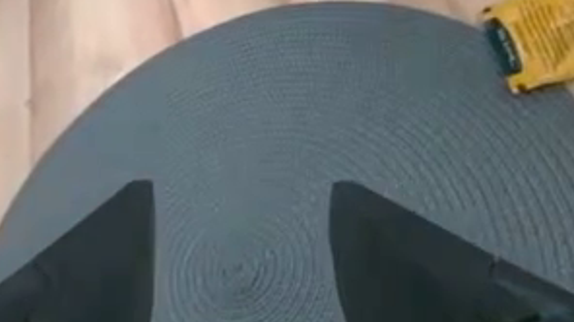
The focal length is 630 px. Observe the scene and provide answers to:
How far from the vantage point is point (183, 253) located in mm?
359

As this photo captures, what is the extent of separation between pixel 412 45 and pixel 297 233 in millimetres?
131

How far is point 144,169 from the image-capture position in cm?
40.0

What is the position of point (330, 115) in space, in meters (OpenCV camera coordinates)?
(0.024, -0.027, 0.372)

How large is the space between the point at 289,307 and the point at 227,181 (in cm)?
8.7

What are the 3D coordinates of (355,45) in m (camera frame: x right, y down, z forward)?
(0.041, -0.071, 0.393)

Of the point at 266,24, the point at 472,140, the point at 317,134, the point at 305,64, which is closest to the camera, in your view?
the point at 472,140

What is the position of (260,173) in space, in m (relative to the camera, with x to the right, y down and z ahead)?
(-0.017, 0.007, 0.367)

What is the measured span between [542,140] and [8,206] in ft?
1.10

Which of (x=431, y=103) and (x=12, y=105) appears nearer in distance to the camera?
(x=431, y=103)

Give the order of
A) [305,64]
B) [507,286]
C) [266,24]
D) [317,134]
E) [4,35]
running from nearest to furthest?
[507,286], [317,134], [305,64], [266,24], [4,35]

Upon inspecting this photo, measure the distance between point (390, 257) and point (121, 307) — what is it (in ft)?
0.12

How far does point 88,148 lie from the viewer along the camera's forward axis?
42.7 cm

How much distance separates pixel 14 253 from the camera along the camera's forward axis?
15.85 inches

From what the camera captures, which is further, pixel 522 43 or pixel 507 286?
pixel 522 43

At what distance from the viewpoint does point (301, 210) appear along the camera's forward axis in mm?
347

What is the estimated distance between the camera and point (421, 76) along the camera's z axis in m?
0.36

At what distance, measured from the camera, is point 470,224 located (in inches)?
12.36

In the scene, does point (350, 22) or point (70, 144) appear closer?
point (350, 22)

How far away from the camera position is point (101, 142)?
0.43 metres

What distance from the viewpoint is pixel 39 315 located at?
6.0cm

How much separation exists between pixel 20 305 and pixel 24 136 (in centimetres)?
43.9
